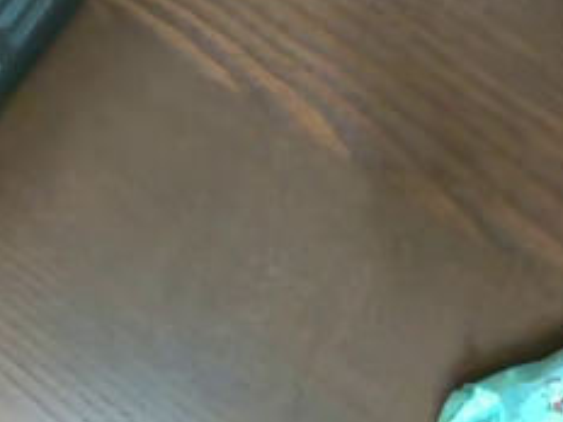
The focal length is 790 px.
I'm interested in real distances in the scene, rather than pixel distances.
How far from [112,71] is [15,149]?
6.0cm

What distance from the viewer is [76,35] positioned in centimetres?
39.0

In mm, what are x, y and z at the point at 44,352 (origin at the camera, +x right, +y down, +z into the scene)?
(-113, 67, 365)

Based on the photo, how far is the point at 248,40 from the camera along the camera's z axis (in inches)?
15.35

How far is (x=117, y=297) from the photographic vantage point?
1.211 ft

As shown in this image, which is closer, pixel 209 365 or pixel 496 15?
pixel 209 365

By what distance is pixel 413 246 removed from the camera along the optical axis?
374 mm

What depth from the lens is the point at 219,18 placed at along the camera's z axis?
0.392 m

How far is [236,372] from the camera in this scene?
0.364 m

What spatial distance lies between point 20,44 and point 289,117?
12.6 cm

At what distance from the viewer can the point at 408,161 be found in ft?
1.248

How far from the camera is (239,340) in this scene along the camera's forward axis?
1.201ft

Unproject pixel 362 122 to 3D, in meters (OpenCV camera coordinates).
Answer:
(0.037, -0.041, 0.383)

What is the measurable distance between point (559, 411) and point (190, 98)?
218 millimetres

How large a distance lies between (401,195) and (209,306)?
0.104 meters

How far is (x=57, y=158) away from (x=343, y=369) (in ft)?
0.558

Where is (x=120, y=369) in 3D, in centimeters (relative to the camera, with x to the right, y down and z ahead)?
(-7.7, 7.5, 36.4)

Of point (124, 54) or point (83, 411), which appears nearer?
point (83, 411)

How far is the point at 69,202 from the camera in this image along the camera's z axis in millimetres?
377

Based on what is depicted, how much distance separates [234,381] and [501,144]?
168 mm
